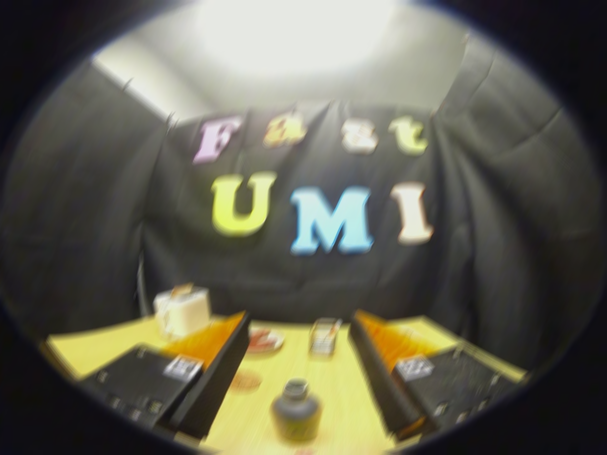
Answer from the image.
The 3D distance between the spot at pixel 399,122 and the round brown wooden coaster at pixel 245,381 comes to 138 cm.
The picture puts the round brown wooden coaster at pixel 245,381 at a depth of 32 cm.
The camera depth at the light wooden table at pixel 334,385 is 31 cm.
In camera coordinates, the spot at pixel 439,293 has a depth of 68 cm.
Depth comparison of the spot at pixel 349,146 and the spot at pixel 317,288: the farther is the spot at pixel 349,146.
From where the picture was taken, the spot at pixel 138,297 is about 88 cm away.
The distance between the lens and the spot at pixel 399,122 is 92 cm.
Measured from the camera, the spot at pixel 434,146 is 85 cm away.
